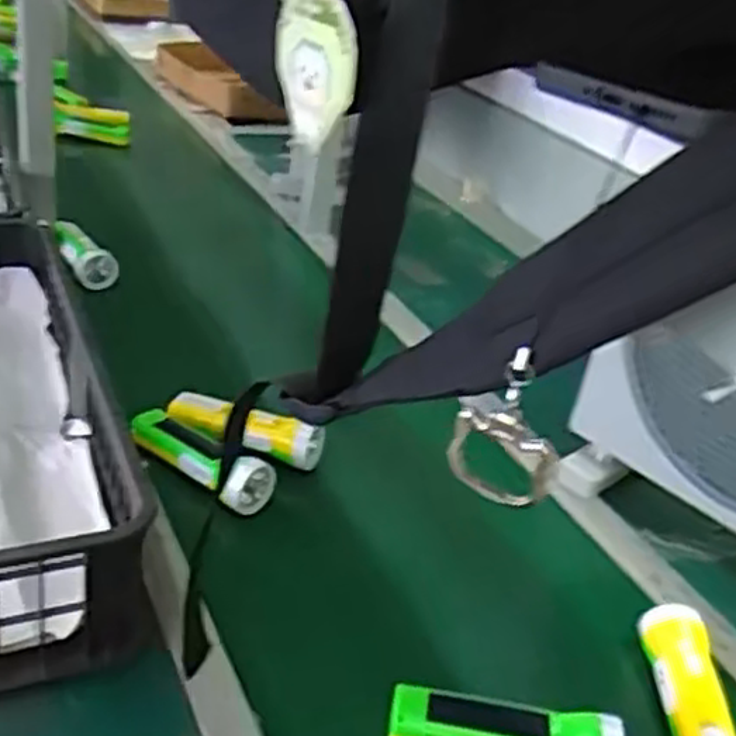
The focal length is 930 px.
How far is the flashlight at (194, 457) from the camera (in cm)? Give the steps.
Edges: (131, 422), (272, 498)
Physical span ≈ 16.2 cm
Span in the image = sqrt((272 - 131)^2 + (498 - 422)^2) = 160 px
Depth = focal length * physical span / span in the image = 930 * 16.2 / 160 = 94.2 cm
